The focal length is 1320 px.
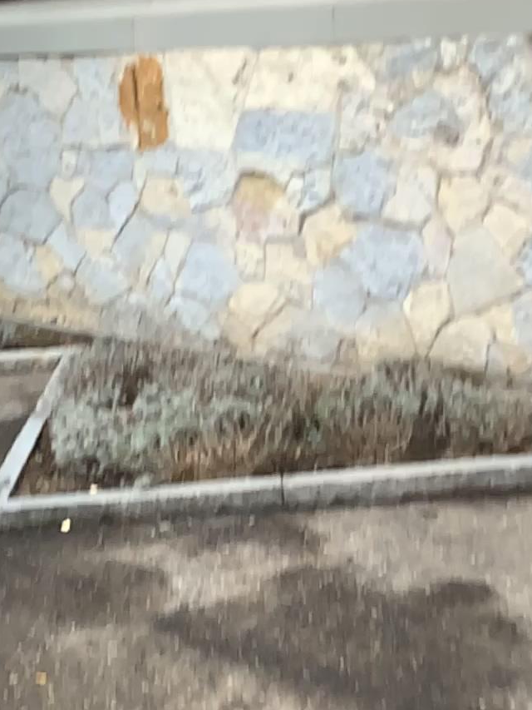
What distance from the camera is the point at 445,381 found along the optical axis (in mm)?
4785

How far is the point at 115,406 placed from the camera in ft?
15.9

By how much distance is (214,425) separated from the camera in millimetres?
4700

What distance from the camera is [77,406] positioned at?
4874 millimetres

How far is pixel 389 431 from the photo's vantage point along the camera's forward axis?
4670 mm

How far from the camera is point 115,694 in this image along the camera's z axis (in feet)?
10.3

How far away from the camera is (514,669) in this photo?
315 centimetres

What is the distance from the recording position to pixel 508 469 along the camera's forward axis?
175 inches
